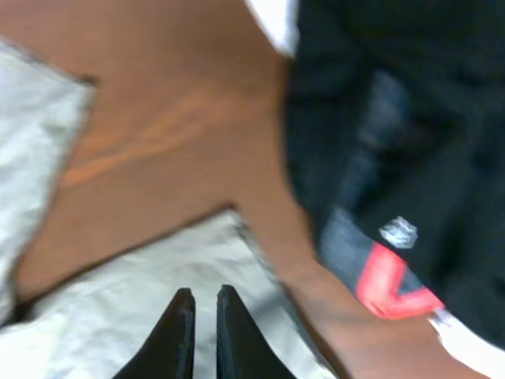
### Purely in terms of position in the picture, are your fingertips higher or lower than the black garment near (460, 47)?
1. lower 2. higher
1. lower

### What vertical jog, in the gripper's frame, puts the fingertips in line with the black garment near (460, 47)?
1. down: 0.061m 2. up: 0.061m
2. up: 0.061m

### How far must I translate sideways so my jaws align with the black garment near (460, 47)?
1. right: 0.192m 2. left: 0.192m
1. right: 0.192m

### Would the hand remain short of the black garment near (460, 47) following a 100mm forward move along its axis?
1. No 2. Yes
2. Yes

